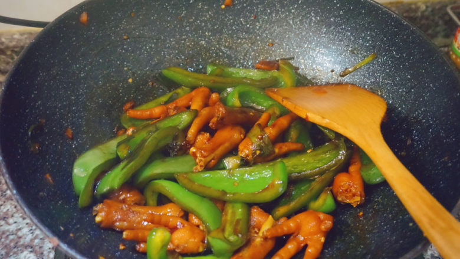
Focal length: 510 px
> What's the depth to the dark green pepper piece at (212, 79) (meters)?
About 0.352m from the camera.
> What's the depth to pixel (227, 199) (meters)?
About 0.291m from the camera.
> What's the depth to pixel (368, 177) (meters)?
About 0.305m from the camera.
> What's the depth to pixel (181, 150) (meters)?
About 0.318m from the camera.
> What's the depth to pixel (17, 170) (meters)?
About 0.280m from the camera.
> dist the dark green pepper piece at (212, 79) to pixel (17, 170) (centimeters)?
It's about 13.9cm.
